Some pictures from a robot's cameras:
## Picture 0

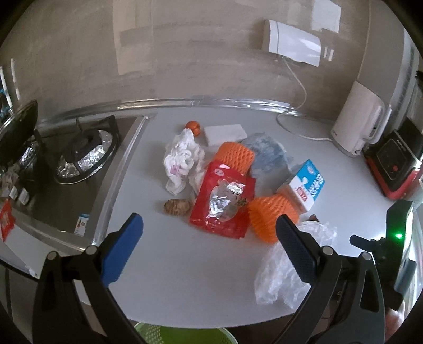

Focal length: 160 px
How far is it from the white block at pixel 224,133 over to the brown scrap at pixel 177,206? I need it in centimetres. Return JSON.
{"result_cm": 22.3}
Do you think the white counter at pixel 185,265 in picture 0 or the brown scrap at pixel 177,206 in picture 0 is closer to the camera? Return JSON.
{"result": "white counter"}
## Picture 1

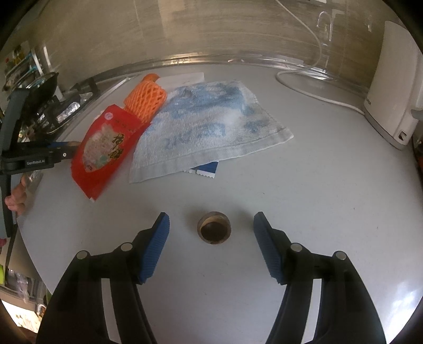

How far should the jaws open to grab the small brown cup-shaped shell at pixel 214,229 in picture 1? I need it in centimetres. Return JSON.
{"result_cm": 2.4}
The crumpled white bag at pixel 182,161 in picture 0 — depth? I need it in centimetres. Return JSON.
{"result_cm": 29.0}
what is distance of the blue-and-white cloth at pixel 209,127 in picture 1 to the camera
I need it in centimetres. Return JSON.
{"result_cm": 16.8}
